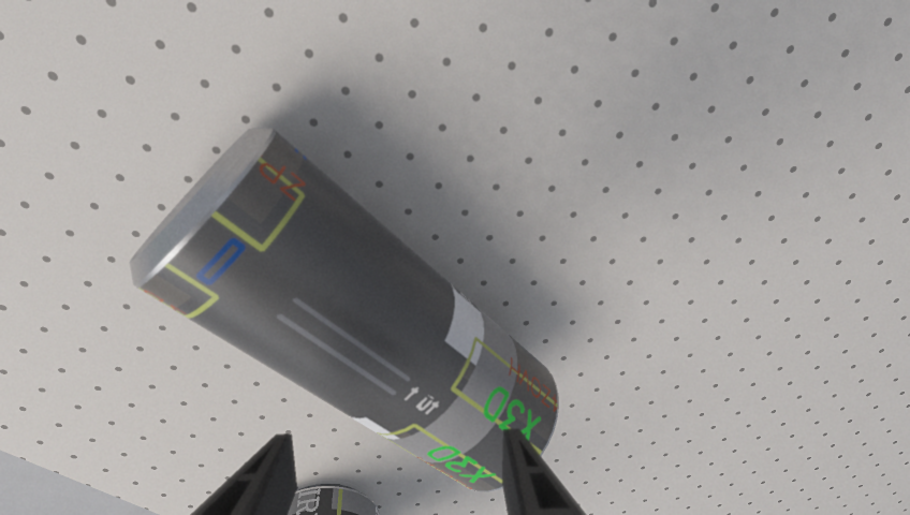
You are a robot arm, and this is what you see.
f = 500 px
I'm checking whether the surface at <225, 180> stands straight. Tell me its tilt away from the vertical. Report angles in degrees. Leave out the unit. 30
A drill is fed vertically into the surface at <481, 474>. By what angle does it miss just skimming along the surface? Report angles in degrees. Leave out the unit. 79
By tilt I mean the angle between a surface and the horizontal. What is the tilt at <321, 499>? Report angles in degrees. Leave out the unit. 90
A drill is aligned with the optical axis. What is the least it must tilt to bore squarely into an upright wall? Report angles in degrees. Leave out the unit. 58
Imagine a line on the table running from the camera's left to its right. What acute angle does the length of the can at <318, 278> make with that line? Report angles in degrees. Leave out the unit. 49
